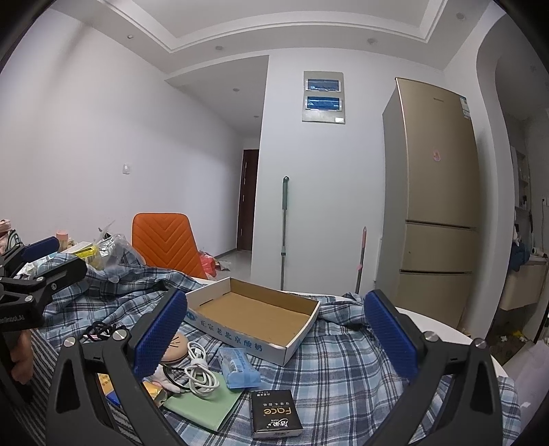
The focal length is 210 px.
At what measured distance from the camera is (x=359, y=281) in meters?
1.126

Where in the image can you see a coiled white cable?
[199, 374]

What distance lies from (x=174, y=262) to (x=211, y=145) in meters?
2.667

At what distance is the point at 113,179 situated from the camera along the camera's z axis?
1473 mm

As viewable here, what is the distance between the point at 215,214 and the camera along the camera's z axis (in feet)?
11.682

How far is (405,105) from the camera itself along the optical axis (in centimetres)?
82.2

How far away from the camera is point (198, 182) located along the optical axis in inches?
115.50

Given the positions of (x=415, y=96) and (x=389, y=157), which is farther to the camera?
(x=389, y=157)

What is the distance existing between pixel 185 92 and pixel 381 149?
2.479 meters

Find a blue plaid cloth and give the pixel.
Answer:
(343,364)

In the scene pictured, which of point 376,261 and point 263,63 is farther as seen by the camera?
point 263,63

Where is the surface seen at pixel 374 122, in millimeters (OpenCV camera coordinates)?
(759, -804, 1321)

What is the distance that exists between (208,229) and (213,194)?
23.70 inches

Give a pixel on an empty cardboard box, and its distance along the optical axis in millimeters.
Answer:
(254, 316), 417 millimeters

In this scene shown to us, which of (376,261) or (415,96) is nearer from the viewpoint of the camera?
(415,96)

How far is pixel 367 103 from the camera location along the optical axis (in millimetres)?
1317

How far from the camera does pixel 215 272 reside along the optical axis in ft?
9.140

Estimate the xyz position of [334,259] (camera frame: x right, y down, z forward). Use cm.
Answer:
(43.7, 22.2, 147.4)

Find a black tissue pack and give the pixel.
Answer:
(275, 413)

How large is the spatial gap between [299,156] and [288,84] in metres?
0.671

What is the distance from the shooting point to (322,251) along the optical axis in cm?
149.1

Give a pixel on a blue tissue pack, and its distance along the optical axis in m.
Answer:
[238, 369], 0.214 m
